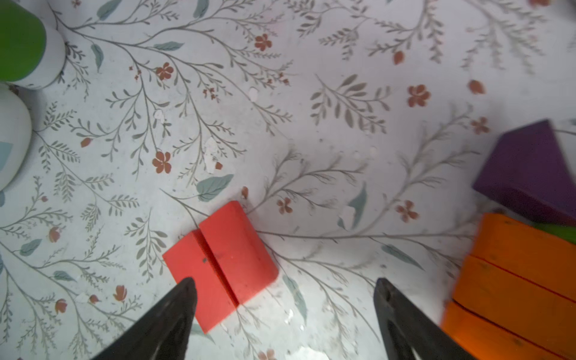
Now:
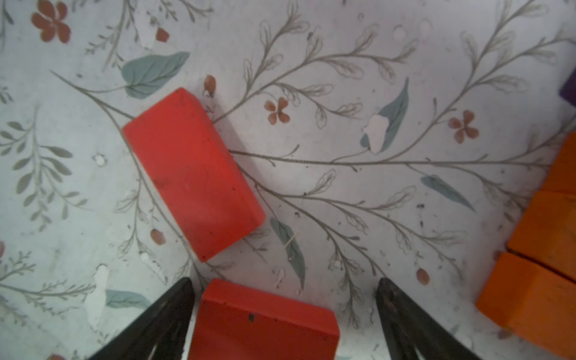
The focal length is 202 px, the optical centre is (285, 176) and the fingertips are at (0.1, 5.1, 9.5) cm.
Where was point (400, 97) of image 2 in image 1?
[361, 194]
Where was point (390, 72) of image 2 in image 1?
[353, 179]
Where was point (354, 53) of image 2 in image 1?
[329, 169]
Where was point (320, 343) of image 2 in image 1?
out of view
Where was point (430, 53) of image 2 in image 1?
[377, 166]
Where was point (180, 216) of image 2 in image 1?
[228, 275]
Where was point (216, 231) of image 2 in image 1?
[249, 284]
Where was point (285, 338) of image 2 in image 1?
out of view
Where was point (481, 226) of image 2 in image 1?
[430, 280]
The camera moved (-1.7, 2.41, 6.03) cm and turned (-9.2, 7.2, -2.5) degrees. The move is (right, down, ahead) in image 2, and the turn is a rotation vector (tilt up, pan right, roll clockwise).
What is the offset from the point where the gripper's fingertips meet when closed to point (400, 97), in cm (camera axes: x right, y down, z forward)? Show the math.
In image 1: (361, 194)
Lens distortion: small
With the camera's turn undone = (361, 194) rotated by (9.2, -7.2, 2.5) degrees = (333, 164)
Parallax in x = 333 - 400 = -67 px
Pixels from centre = 333 - 285 = 48 px
Depth = (focal length · move right - pixels from centre · move ahead) / parallax = (202 · (-1.7) - 48 · 6.03) / (-67) = (-343.4 - 289.44) / (-67) = -632.84 / (-67) = 9.4 cm
Right of the camera ≈ 5.4 cm
Down from the camera ≈ -3.4 cm
From the fingertips = (right, down, depth) - fingertips = (5.4, -3.4, 9.4) - (0.1, 5.1, 9.5) = (5.3, -8.5, -0.1) cm
Between the fingers? no
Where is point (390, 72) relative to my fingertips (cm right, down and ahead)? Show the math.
In image 1: (353, 179)
Lens distortion: small, but non-square pixels can throw off triangulation
Depth by eye ≈ 9.3 cm
Right of the camera ≈ 4.9 cm
Down from the camera ≈ -4.5 cm
From the fingertips = (right, down, depth) - fingertips = (4.9, -4.5, 9.3) - (0.1, 5.1, 9.5) = (4.8, -9.6, -0.2) cm
Between the fingers? no
